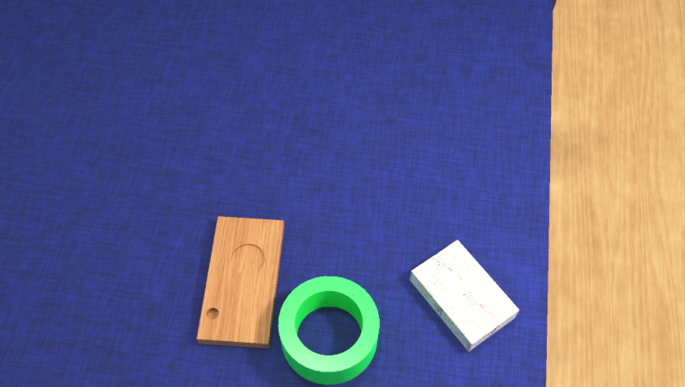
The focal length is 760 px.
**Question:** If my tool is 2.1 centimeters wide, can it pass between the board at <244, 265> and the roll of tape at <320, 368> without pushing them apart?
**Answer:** no

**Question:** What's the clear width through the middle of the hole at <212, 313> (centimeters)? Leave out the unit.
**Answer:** 1.4

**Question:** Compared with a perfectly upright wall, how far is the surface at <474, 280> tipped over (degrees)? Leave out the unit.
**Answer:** 90

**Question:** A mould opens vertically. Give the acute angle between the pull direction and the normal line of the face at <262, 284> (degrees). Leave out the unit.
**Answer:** 0

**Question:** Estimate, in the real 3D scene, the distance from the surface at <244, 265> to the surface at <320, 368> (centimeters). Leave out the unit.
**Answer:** 17.1

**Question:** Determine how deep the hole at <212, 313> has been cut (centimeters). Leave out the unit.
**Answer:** 0.9

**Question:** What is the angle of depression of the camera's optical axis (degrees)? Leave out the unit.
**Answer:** 60

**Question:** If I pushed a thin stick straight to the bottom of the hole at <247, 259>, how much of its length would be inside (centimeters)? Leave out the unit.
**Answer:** 0.3

